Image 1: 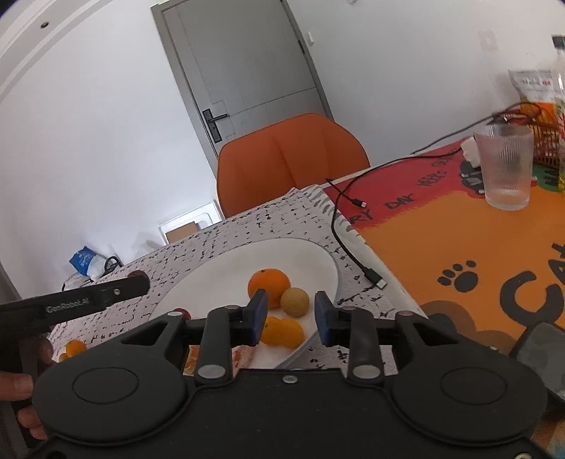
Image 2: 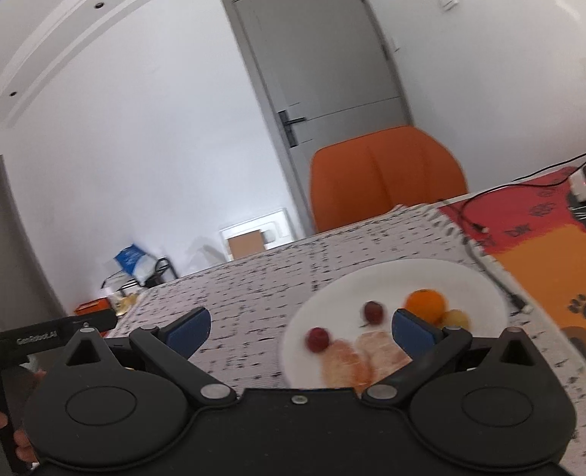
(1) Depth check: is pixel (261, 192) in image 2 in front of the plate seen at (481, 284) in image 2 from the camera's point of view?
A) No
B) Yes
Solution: A
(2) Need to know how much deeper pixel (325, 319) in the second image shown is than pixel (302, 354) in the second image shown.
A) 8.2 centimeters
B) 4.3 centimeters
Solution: B
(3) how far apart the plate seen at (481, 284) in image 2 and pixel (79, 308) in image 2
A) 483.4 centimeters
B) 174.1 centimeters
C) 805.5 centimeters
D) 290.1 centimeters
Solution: D
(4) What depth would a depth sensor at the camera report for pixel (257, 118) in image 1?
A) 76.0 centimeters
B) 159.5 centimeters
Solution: B
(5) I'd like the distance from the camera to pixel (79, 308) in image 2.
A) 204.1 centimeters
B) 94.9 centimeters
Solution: A
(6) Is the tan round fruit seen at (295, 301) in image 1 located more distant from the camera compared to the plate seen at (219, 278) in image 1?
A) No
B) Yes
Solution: A
